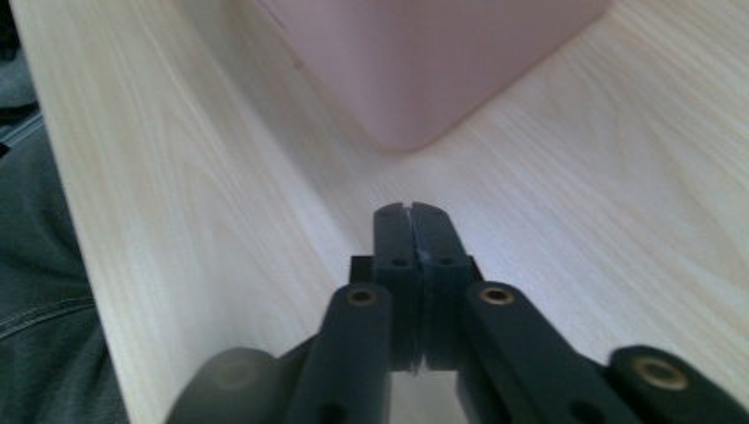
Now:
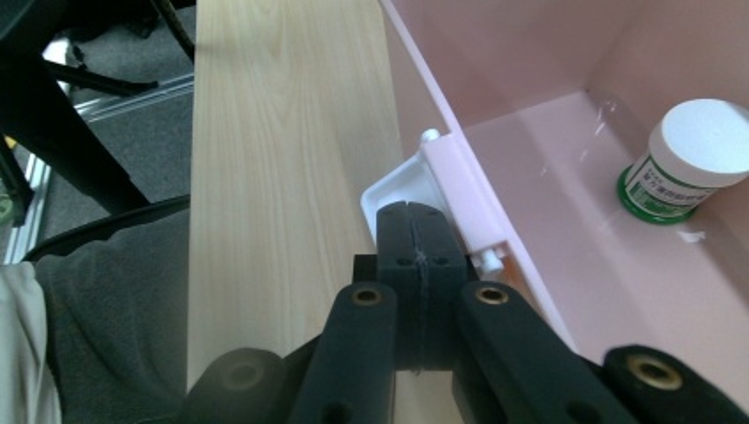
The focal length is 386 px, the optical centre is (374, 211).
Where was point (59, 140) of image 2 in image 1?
out of view
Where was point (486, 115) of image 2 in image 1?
out of view
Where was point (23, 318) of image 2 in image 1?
out of view
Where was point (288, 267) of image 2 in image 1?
[137, 86]
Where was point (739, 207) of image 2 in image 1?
out of view
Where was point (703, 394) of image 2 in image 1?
on the gripper
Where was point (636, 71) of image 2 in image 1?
out of view
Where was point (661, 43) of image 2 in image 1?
out of view
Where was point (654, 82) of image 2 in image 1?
out of view
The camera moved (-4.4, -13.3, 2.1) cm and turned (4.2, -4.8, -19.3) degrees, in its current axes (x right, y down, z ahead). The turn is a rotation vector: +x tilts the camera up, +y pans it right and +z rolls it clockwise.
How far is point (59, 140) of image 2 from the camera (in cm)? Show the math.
In image 1: out of view, so can't triangulate
Depth by eye ≈ 37.2 cm
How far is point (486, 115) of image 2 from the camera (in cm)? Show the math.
In image 1: out of view, so can't triangulate
Depth by eye ≈ 24.7 cm
